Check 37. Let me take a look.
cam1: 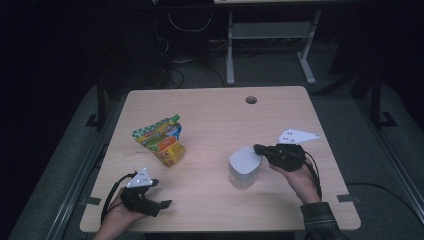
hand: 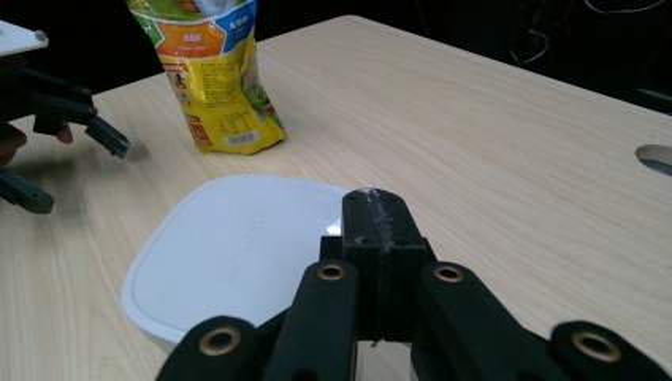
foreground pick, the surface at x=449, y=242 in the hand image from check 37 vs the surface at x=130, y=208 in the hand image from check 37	The surface at x=449, y=242 in the hand image from check 37.
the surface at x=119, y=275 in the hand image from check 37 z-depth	25.3 centimetres.
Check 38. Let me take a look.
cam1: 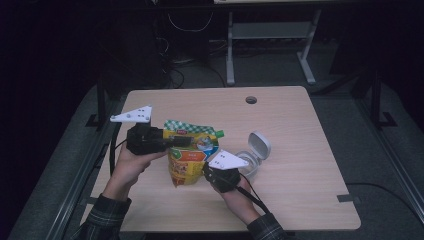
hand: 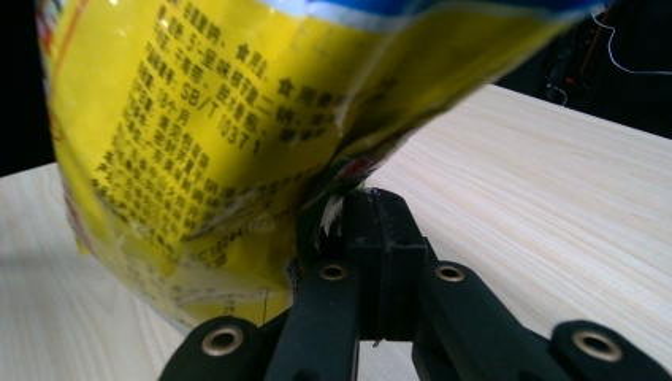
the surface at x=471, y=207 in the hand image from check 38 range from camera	28.6 centimetres.
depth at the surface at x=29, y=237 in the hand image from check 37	28.9 centimetres.
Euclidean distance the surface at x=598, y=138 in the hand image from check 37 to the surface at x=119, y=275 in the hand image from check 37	44.2 centimetres.
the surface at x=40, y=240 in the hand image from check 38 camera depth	25.5 centimetres.
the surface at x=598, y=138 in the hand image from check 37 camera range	33.7 centimetres.
